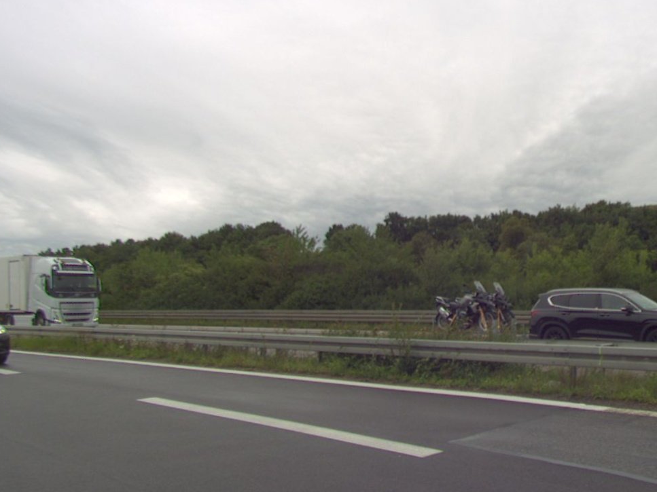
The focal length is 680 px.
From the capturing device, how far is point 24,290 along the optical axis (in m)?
38.7

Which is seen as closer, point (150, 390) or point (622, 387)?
point (622, 387)

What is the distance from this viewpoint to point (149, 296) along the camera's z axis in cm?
5296

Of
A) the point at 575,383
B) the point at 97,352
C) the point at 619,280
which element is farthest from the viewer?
the point at 619,280

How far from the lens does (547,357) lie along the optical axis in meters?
9.74

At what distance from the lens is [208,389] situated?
39.3 ft

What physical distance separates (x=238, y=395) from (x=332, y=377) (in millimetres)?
2362

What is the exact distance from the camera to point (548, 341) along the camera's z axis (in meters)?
11.4

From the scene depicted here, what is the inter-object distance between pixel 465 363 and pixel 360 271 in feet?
95.4

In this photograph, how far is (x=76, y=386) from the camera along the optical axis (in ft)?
42.9

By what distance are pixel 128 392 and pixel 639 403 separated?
326 inches

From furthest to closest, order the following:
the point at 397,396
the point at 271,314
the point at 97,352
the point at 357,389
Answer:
the point at 271,314 → the point at 97,352 → the point at 357,389 → the point at 397,396

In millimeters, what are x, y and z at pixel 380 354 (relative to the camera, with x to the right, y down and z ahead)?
(959, 1951, 12443)

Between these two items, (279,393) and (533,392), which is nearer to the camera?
(533,392)

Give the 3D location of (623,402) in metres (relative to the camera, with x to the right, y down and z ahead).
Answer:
(3.92, 2.02, 8.46)

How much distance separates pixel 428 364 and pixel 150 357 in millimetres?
9117

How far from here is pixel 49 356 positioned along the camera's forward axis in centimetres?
2206

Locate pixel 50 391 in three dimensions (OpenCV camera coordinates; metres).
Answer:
(-4.76, 2.48, 12.63)

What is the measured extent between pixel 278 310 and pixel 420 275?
9355mm

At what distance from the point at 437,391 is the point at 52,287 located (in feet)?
115

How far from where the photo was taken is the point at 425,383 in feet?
36.4

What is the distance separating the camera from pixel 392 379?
38.3 feet

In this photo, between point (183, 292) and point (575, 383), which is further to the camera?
point (183, 292)
